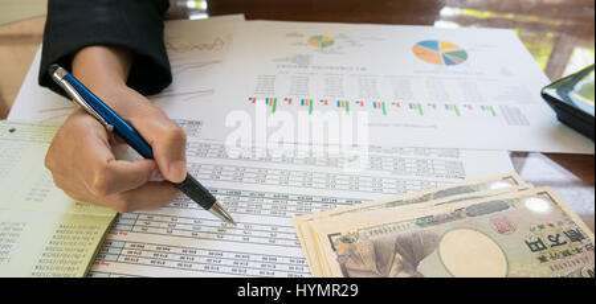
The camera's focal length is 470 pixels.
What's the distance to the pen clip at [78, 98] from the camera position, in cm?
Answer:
23.8 centimetres
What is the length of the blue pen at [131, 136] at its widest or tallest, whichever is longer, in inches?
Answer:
4.9 inches
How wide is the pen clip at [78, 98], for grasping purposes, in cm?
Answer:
0.4 centimetres
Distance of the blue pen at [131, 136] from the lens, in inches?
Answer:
9.3 inches
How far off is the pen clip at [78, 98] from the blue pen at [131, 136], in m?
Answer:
0.034 metres
